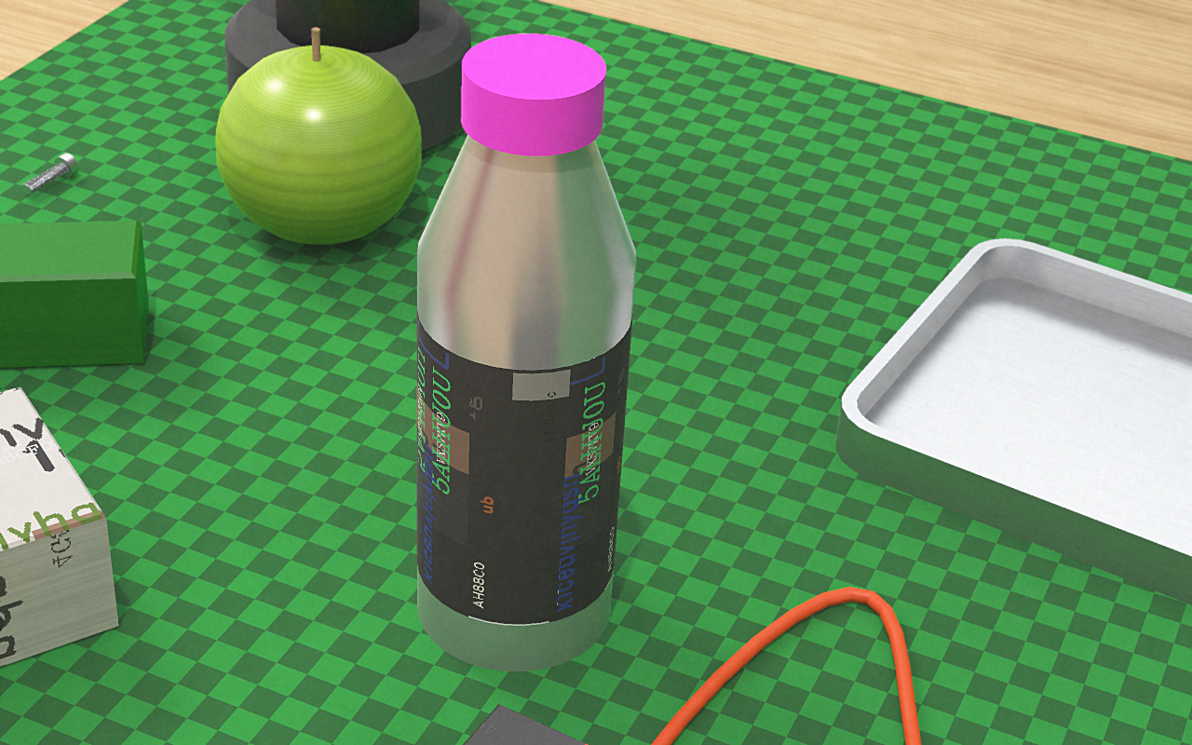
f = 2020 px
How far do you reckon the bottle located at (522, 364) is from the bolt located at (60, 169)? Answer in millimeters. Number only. 283
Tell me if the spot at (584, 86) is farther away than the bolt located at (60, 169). No
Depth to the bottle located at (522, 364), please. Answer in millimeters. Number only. 434
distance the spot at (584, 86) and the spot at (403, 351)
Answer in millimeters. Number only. 195
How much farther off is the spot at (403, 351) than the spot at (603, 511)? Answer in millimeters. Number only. 122
